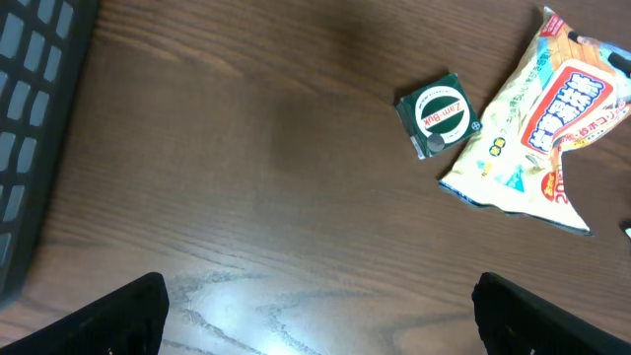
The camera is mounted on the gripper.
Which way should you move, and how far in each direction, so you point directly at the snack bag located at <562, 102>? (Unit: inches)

Move 8.6 in right and 0.3 in up.

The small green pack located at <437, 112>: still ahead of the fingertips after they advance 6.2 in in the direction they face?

Yep.

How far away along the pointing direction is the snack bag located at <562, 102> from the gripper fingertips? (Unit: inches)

I'd say 8.4 in.

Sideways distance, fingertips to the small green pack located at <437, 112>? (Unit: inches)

Best guess: 4.5 in right.

